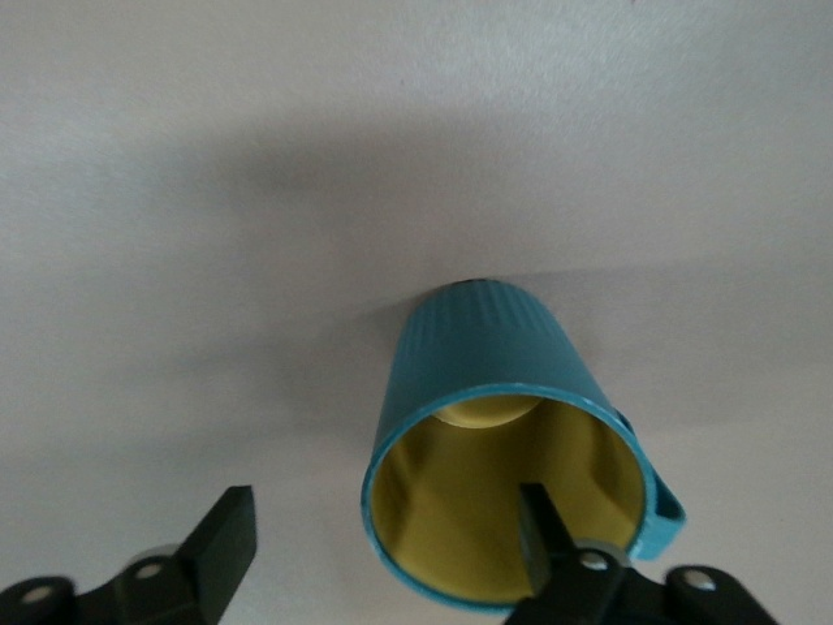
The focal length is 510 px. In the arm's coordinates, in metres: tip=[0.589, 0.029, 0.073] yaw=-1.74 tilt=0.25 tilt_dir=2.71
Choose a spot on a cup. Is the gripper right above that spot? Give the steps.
Cup: at (388, 501)
Where the gripper would land: (386, 497)
Gap right in the picture ≈ 0.001 m
Gap up in the picture ≈ -0.004 m
Picture right, in the arm's axes = (cos(yaw), sin(yaw)) = (cos(-1.74), sin(-1.74)) = (-0.168, -0.986)
Picture up, in the arm's axes = (-sin(yaw), cos(yaw)) = (0.986, -0.168)
Move = gap right · picture right + gap up · picture up = 0.001 · (-0.168, -0.986) + (-0.004) · (0.986, -0.168) = (-0.004, 0.000) m
Goal = tip + move = (0.589, 0.029) + (-0.004, 0.000) = (0.585, 0.029) m
Length of the move = √((-0.004)² + 0.000²) = 0.004 m
Lined up (within 0.02 m)? 0.004 < 0.02, so yes
